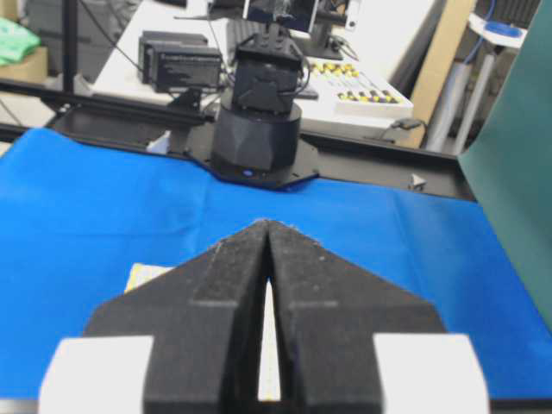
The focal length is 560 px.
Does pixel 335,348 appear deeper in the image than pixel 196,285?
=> nope
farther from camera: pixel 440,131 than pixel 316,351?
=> yep
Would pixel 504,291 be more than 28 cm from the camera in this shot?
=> yep
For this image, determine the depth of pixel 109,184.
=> 71.2 cm
